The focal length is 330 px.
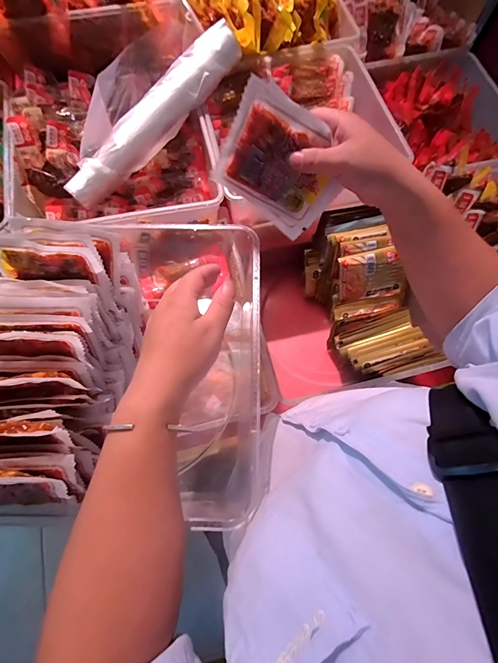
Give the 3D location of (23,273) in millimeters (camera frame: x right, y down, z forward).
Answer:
(-241, -62, 348)

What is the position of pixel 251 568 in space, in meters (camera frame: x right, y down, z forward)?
(0.001, 0.143, 0.196)

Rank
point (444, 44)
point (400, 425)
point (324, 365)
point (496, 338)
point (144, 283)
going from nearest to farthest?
point (400, 425), point (496, 338), point (144, 283), point (324, 365), point (444, 44)

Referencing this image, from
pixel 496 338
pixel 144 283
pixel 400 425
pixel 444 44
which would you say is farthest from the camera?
pixel 444 44

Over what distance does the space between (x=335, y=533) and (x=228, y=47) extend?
649 mm

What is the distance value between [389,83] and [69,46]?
1.993 ft

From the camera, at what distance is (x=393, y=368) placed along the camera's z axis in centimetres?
48.8

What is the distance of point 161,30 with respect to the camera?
51.9 centimetres

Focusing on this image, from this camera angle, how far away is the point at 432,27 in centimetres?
67.5

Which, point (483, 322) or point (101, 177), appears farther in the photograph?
point (101, 177)

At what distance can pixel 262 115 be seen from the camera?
0.944ft

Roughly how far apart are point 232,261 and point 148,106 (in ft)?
0.85

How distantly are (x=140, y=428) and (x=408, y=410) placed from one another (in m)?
0.19

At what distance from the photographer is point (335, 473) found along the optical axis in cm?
22.0

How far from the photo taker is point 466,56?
68.5cm

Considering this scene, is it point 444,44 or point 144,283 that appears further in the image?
point 444,44

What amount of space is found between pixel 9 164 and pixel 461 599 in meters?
0.64

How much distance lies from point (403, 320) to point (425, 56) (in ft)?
1.95

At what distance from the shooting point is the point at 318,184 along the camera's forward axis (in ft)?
1.04

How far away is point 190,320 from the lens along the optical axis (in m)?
0.25

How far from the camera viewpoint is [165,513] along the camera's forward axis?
226mm

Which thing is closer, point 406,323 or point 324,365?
point 406,323

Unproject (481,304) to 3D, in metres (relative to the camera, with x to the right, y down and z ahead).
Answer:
(0.218, -0.025, 0.305)
